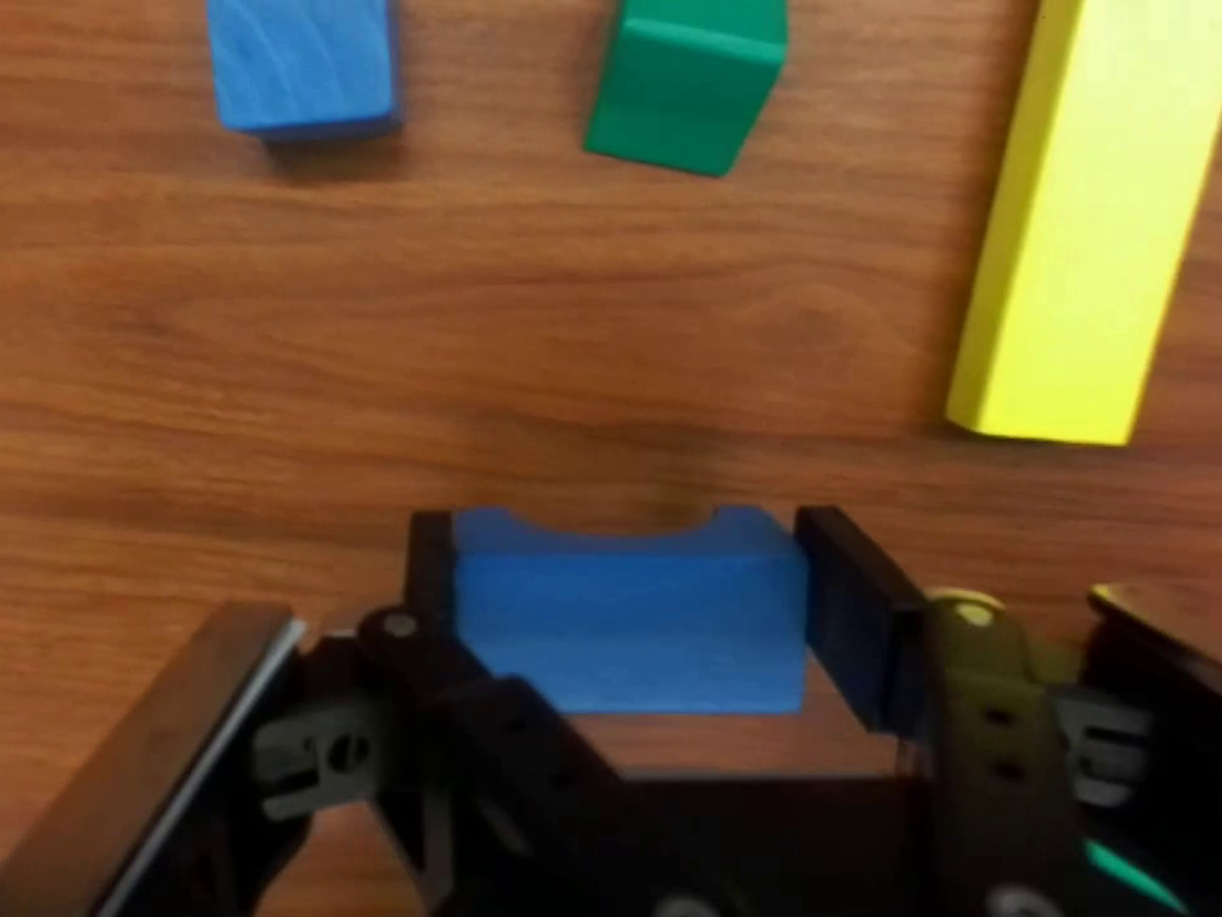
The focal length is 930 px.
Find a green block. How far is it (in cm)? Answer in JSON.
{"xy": [699, 49], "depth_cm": 16.0}
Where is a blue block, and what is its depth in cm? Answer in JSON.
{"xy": [648, 625], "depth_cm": 15.8}
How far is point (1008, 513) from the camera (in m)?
0.21
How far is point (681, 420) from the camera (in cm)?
20.3
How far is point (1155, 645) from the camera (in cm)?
11.3
